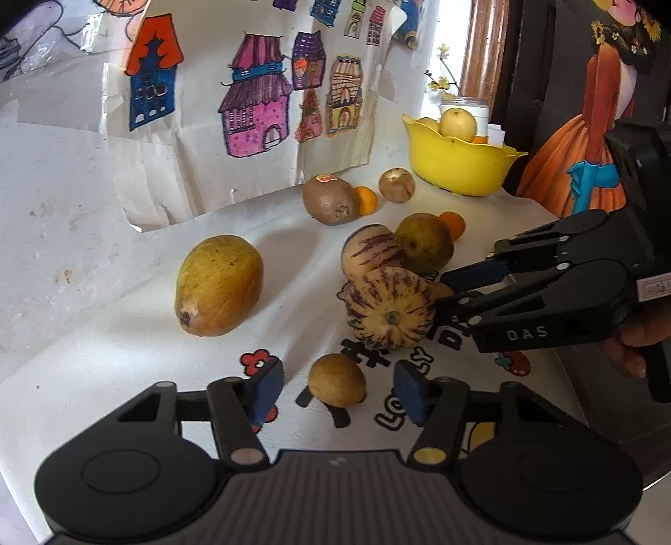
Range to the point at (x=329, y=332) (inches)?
I'd estimate 7.9 inches.
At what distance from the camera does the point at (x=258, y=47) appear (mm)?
About 190 millimetres.
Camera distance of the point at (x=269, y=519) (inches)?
About 1.6 inches from the camera.
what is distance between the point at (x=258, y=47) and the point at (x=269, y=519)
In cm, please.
My estimate is 28.6 centimetres.
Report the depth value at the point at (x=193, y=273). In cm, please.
Estimated at 15.6 centimetres.
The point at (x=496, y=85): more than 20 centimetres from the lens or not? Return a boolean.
true
